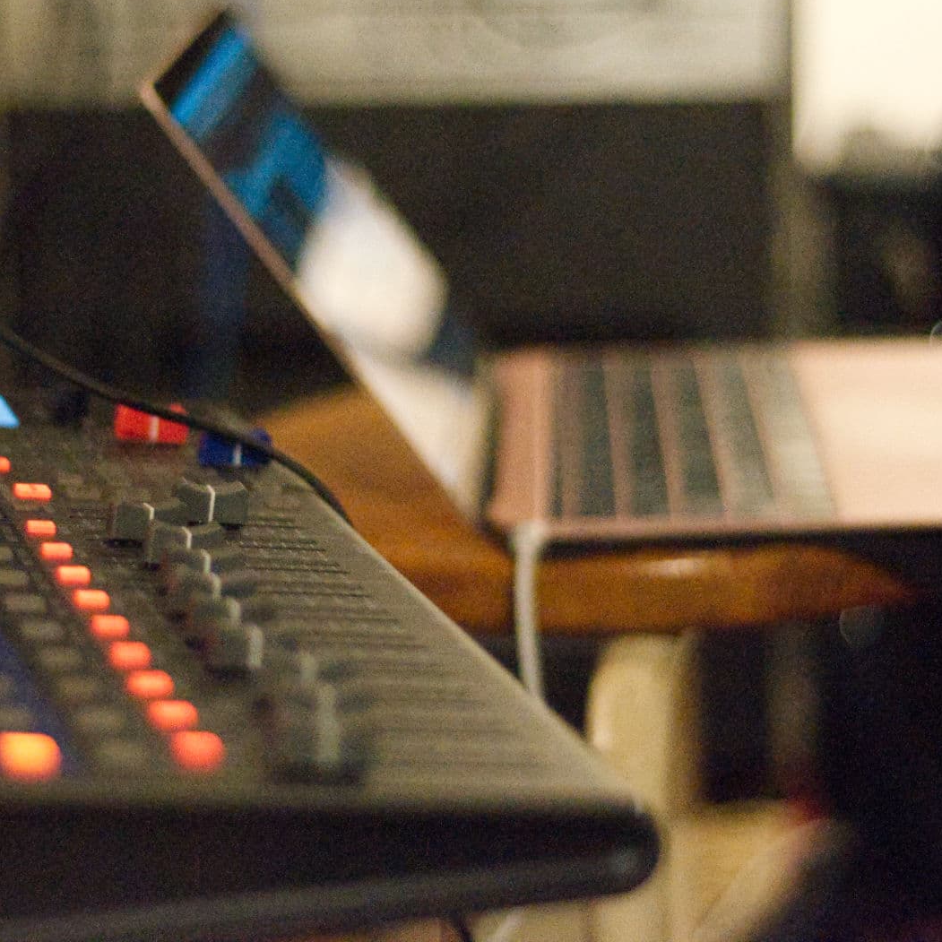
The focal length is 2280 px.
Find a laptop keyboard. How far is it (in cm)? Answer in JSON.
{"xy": [686, 436], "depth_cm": 85.0}
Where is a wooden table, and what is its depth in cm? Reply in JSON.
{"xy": [583, 575], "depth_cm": 74.8}
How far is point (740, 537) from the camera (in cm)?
74.9
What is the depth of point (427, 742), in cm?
52.2
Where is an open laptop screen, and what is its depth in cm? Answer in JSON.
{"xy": [327, 246], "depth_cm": 85.9}
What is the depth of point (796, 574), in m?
0.748
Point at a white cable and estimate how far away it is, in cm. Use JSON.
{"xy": [525, 603], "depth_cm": 73.5}
